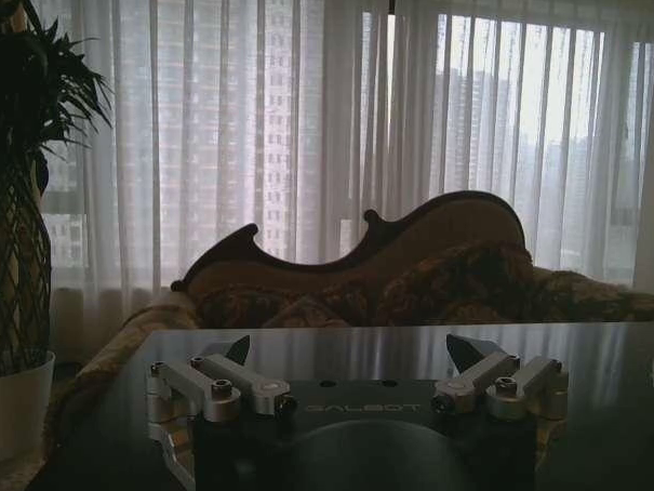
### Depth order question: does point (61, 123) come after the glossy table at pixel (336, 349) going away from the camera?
yes

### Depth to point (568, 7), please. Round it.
Approximately 2.7 m.

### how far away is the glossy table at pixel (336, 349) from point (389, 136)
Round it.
Straight line: 2.1 m.

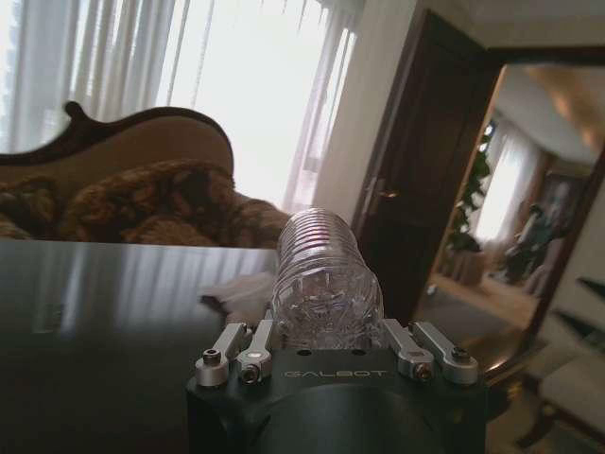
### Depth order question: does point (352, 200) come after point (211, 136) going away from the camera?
yes

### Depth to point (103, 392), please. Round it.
Approximately 0.3 m.

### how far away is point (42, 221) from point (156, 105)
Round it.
Straight line: 1.2 m.

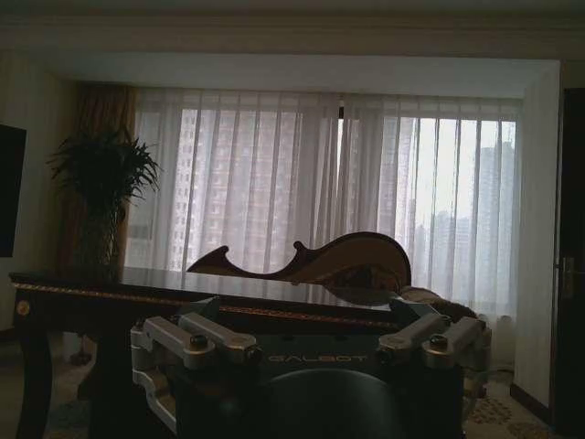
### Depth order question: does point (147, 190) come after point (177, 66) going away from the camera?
yes

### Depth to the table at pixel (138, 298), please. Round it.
Approximately 1.0 m.

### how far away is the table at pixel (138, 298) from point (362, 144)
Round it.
Straight line: 2.7 m.

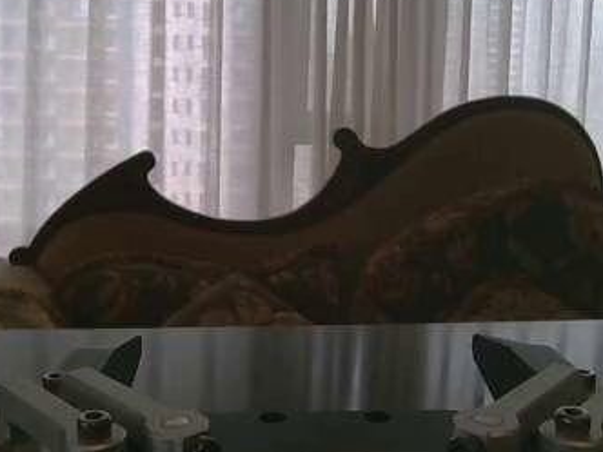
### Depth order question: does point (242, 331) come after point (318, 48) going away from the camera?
no

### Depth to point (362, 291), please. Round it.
Approximately 1.8 m.

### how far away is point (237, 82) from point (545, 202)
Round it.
Straight line: 1.1 m.

